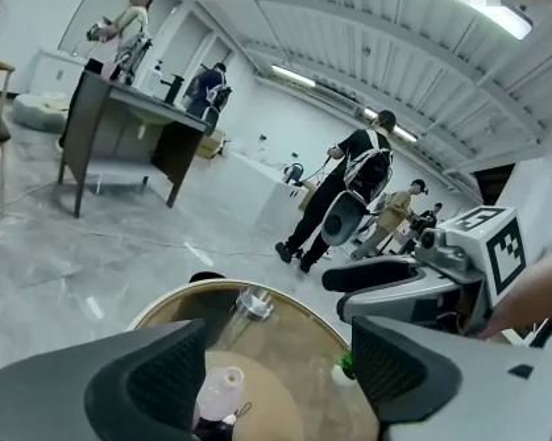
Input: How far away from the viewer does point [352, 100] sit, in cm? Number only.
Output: 391.8
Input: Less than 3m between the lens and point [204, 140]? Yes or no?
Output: no
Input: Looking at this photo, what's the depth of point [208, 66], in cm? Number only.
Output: 414.4
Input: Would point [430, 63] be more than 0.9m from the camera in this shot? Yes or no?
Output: yes
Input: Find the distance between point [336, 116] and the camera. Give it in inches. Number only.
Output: 170.0
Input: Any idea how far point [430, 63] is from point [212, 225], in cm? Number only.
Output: 332.3
